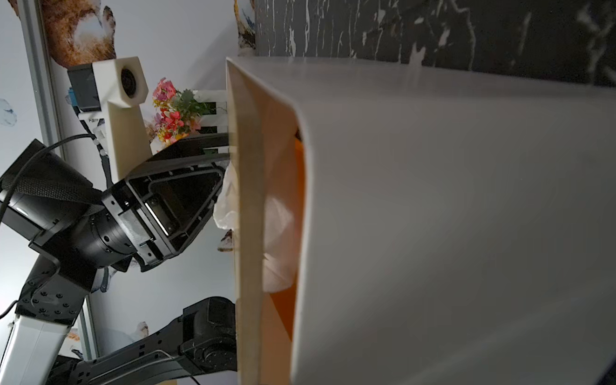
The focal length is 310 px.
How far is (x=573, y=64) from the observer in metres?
0.122

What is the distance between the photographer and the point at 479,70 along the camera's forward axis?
0.507 ft

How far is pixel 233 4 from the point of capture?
646mm

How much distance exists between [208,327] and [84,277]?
174mm

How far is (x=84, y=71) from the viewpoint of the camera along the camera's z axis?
8.84 inches

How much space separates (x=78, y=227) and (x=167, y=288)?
485mm

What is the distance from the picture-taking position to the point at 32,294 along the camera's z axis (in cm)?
26.8

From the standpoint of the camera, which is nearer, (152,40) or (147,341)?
(147,341)

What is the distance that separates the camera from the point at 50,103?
53.5 centimetres

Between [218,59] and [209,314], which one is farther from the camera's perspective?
[218,59]

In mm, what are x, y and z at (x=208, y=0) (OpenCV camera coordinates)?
(-202, -355, 630)

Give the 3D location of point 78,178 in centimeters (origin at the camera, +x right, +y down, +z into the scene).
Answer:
(-21.2, -1.3, 25.6)

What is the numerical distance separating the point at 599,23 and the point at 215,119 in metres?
0.494

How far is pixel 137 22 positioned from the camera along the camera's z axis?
23.24 inches

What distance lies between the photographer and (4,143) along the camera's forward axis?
0.535 metres

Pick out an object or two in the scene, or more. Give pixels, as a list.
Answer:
- box wall (488,255)

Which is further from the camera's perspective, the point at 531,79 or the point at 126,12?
the point at 126,12

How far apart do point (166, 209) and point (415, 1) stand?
20.0 cm
